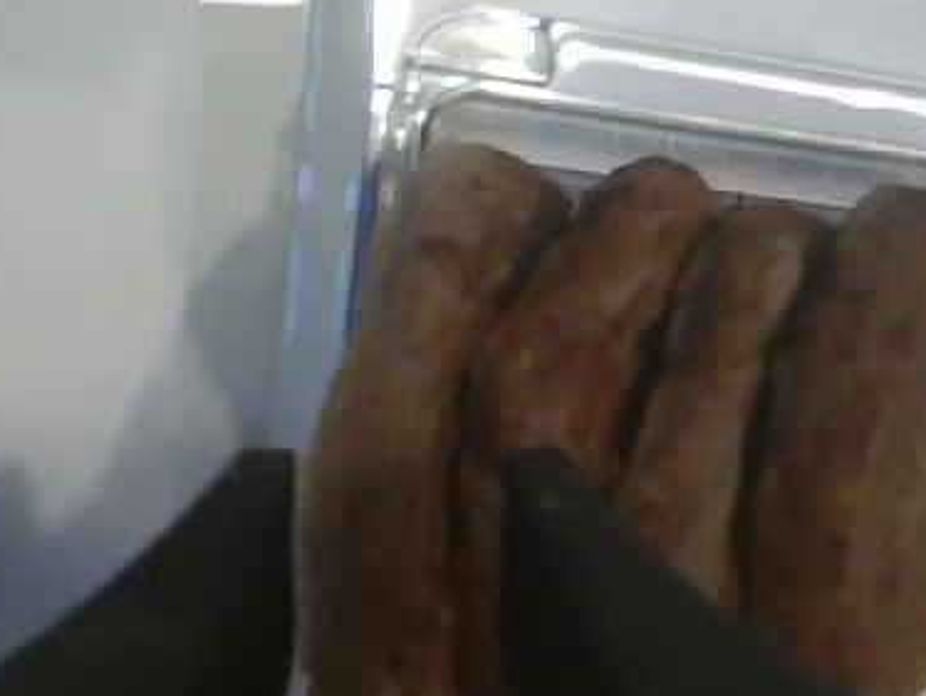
Does the hand's line of travel pass the patty at (x=476, y=216) at a distance of 1 centimetre or less? Write 1 for yes and 0 for no. Answer: 0
How much approach distance remains between the fingertips and the patty at (x=476, y=216)? A rough figure will do. Tell me briefly. Answer: To be level with the patty at (x=476, y=216), the gripper must still advance 4 centimetres.
